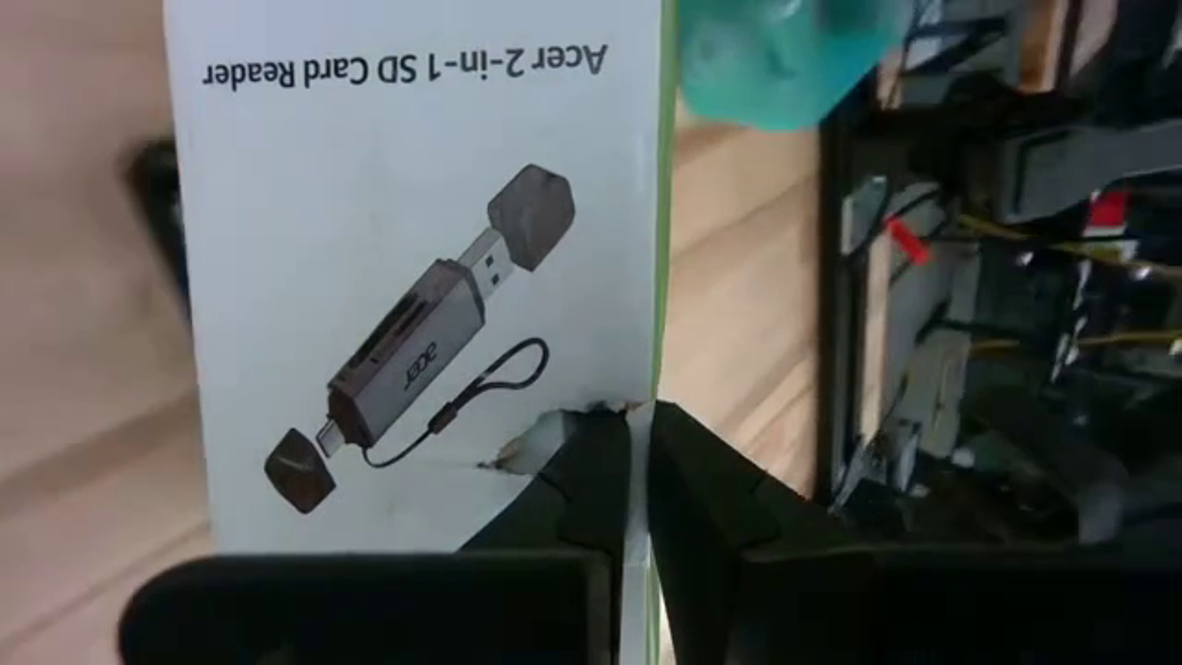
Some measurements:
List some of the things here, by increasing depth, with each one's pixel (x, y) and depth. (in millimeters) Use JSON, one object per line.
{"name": "black plastic object", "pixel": [532, 211], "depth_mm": 98}
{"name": "black plastic object", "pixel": [294, 466], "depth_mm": 110}
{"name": "translucent teal plastic object", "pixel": [778, 65], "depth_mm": 295}

